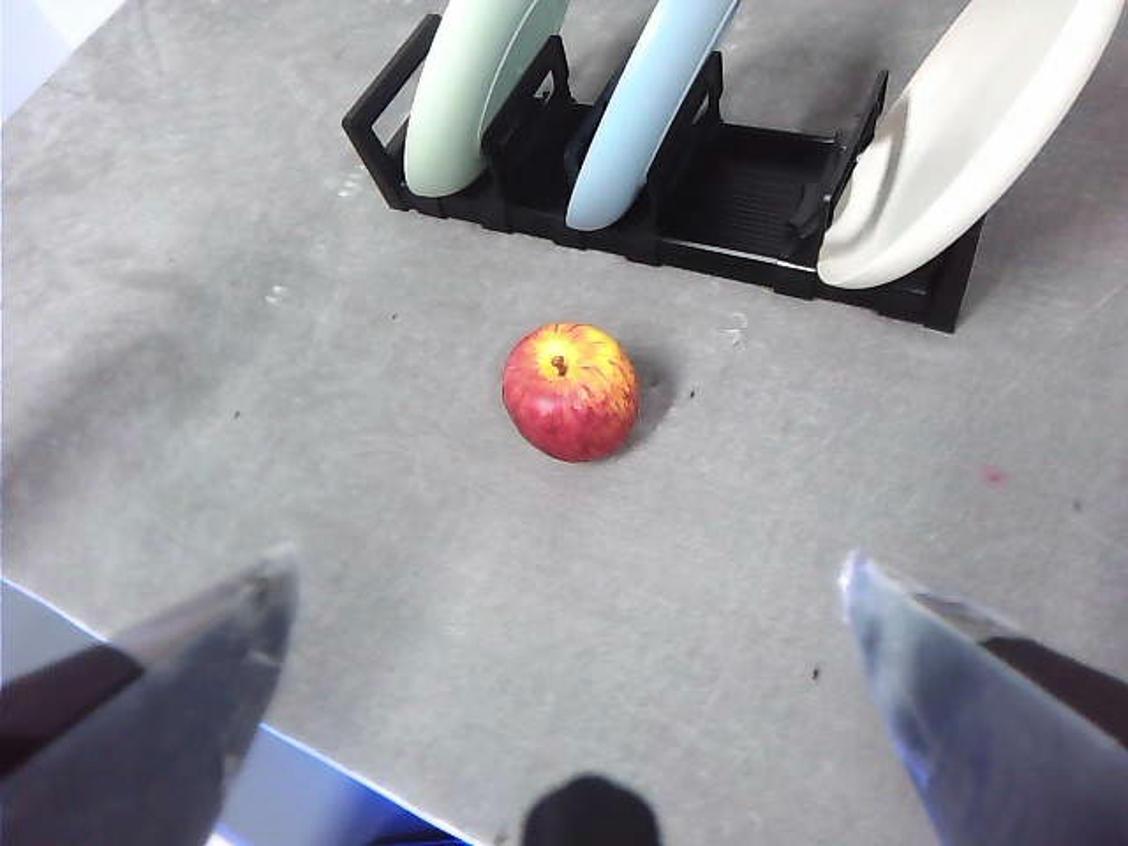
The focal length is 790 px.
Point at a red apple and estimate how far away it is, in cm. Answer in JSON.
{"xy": [570, 383], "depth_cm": 40.6}
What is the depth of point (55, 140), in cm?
75.4
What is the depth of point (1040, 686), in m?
0.089
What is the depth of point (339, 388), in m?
0.519
